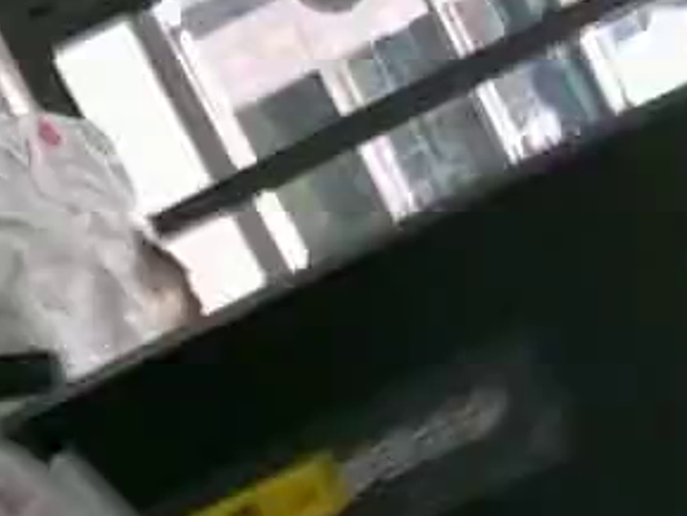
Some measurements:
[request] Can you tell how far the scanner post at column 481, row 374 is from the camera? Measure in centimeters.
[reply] 31.5 cm
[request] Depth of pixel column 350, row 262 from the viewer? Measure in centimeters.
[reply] 31.9 cm
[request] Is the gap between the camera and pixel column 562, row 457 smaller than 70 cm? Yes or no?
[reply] yes
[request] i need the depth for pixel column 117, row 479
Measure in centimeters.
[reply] 33.7 cm
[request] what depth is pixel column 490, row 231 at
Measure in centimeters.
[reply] 31.1 cm
